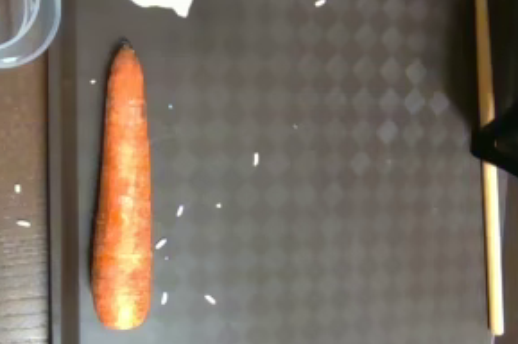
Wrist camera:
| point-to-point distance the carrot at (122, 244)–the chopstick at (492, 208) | 24.5 centimetres. |
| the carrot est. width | 2.3 centimetres. |
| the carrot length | 13.8 centimetres. |
